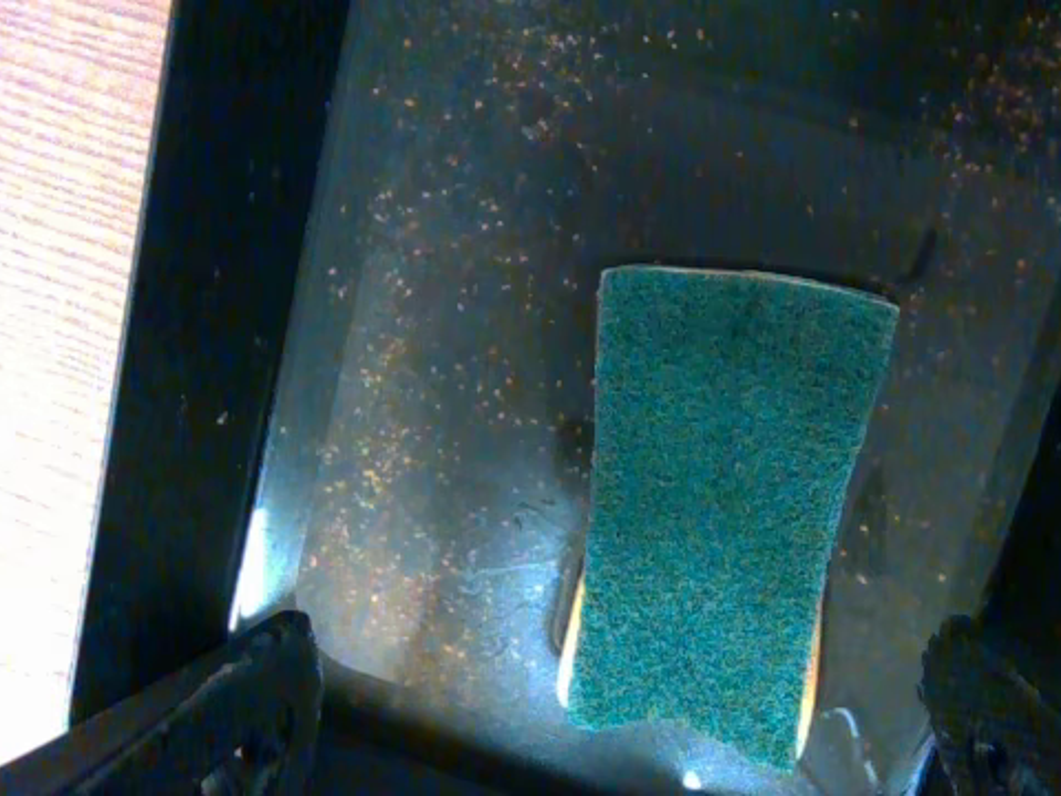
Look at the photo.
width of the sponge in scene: 5.4 cm
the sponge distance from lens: 15.3 cm
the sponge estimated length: 10.3 cm
